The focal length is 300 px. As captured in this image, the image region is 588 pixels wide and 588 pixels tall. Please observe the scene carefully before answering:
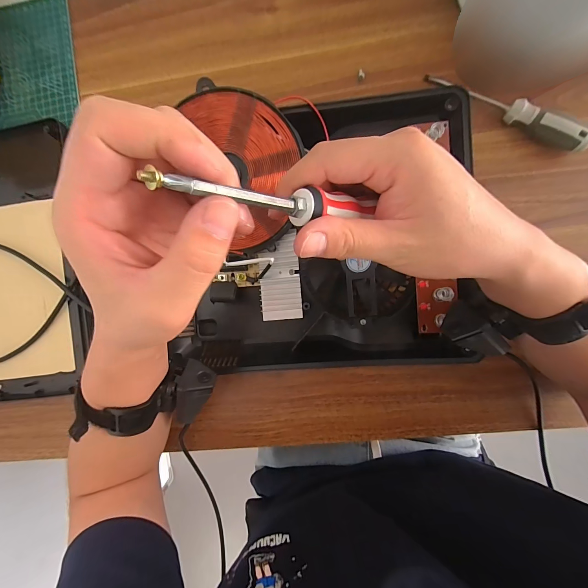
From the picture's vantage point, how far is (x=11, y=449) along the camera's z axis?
1.250 feet

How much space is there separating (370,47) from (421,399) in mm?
423

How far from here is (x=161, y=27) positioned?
0.383 metres

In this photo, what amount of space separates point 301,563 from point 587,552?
0.195 meters

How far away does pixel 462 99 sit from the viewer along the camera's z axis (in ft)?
0.986

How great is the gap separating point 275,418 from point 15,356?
1.189 ft

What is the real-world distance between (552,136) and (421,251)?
299mm

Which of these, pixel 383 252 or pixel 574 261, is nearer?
pixel 383 252

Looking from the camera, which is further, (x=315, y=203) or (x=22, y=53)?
(x=22, y=53)

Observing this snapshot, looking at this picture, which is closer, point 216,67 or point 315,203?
point 315,203

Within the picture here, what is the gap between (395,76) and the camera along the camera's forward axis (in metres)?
0.359

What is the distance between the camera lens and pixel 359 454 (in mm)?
392

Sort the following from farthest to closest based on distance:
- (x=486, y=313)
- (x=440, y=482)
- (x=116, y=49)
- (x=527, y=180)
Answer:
1. (x=116, y=49)
2. (x=527, y=180)
3. (x=440, y=482)
4. (x=486, y=313)

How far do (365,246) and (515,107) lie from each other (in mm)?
317

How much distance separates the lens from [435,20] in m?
0.354

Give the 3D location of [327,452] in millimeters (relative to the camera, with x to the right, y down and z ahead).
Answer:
(47, 222, 407)

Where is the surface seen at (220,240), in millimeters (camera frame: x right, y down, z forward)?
(-32, -23, 129)

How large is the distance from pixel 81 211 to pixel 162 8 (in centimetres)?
43.0

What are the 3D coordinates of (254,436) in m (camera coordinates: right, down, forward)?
(-0.049, 0.176, 0.359)

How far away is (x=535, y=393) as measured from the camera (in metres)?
0.323

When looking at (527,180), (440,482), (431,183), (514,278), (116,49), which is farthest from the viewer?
(116,49)

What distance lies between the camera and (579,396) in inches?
10.93

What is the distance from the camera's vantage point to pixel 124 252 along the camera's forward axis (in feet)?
0.433
